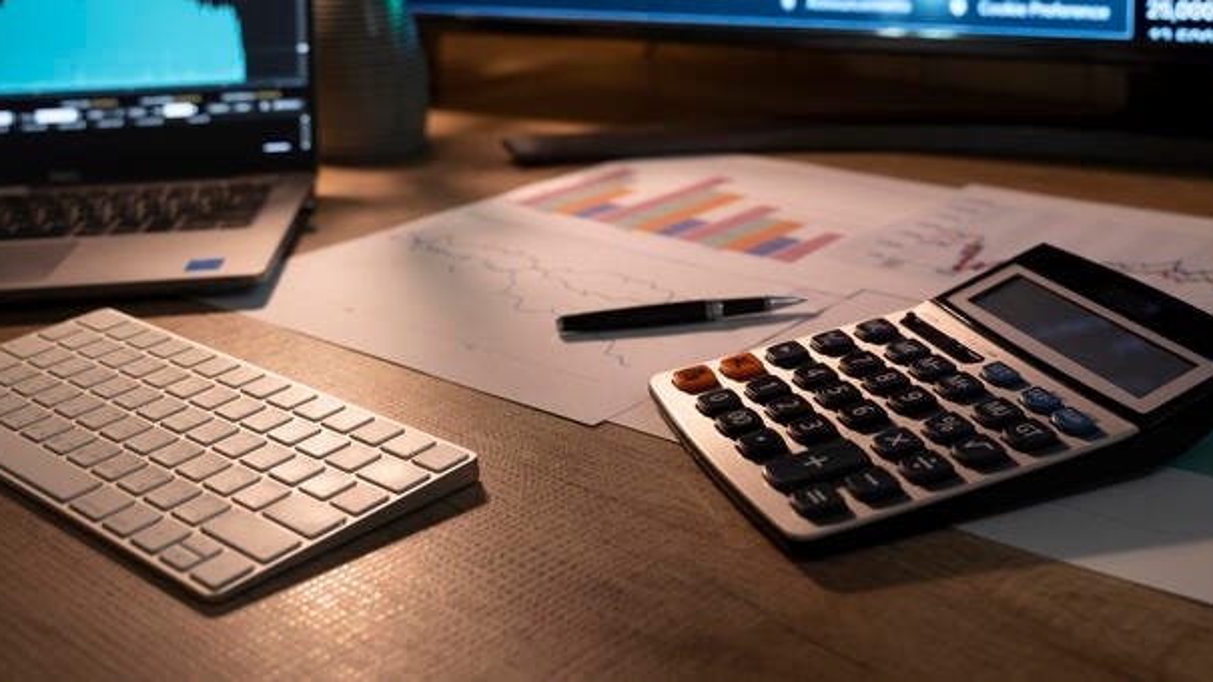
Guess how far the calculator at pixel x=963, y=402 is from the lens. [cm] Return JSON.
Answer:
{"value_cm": 71.5}
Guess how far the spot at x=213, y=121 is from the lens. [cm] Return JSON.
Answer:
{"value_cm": 102.8}
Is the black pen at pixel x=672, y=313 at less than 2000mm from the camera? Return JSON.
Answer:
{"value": true}
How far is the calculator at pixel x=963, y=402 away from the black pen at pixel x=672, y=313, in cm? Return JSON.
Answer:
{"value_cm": 16.3}
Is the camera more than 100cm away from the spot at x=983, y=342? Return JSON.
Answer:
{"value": false}
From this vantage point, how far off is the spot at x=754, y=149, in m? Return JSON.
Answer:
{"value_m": 1.132}
